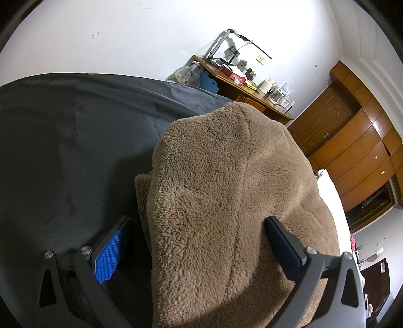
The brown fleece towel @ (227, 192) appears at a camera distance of 9.6cm.
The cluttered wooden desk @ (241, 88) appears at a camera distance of 129.0cm.
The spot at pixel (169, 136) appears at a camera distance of 10.4cm.
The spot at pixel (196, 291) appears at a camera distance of 6.0cm.
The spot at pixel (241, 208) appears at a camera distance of 9.6cm.
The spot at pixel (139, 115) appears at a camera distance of 16.1cm.
